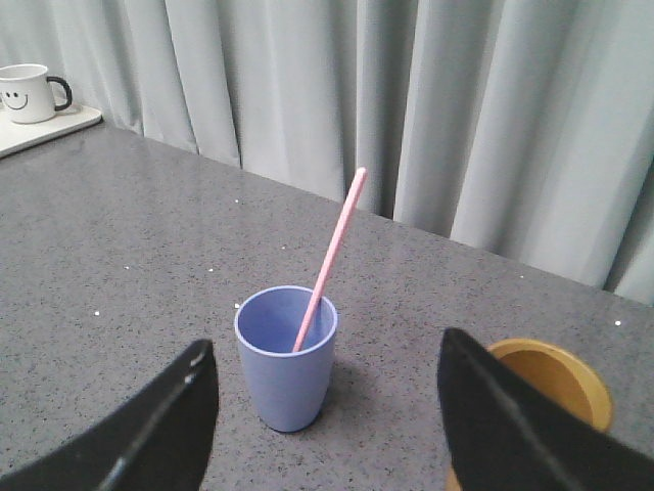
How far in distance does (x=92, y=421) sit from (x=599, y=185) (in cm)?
54.3

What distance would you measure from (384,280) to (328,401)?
0.185 metres

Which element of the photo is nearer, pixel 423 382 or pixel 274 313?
pixel 274 313

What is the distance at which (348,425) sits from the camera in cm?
42.8

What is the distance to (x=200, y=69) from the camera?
29.57 inches

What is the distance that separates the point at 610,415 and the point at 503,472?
0.257m

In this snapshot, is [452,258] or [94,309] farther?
[452,258]

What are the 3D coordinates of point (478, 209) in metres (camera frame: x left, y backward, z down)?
(-0.195, -0.634, -0.031)

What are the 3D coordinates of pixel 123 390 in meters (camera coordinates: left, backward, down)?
(0.180, -0.455, 0.140)

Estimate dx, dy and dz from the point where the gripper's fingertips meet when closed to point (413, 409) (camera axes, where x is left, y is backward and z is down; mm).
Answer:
(-76, -327, 122)

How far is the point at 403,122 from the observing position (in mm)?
677

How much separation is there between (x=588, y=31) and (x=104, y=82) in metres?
0.775

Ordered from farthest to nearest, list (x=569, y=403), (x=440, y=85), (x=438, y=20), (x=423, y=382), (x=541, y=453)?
(x=440, y=85)
(x=438, y=20)
(x=423, y=382)
(x=569, y=403)
(x=541, y=453)

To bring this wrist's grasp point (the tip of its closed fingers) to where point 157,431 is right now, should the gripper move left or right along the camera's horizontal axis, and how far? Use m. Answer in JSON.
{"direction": "left", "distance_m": 0.028}

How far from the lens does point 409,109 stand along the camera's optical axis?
0.628 metres

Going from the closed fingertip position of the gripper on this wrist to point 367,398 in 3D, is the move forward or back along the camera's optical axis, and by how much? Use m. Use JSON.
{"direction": "forward", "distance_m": 0.335}

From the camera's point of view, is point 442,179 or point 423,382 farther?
point 442,179

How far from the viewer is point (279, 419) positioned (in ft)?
1.331

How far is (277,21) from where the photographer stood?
2.128 feet

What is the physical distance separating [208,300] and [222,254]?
3.42 inches

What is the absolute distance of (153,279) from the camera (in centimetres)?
58.6

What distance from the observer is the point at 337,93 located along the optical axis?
68.2 centimetres

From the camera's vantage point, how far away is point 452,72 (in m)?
0.598

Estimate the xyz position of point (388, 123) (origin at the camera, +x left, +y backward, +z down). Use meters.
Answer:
(-0.088, -0.677, -0.148)

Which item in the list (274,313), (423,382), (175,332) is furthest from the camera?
(175,332)

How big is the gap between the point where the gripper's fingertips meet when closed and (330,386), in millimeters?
361

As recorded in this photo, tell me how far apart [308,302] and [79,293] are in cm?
29.9
